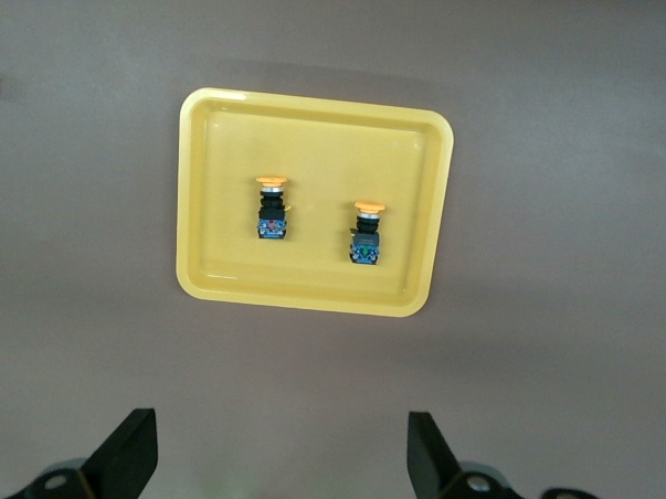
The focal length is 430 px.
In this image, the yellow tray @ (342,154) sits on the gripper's right.
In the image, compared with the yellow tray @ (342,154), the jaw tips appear lower.
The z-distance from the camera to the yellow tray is 550 mm.
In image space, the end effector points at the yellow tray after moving up.
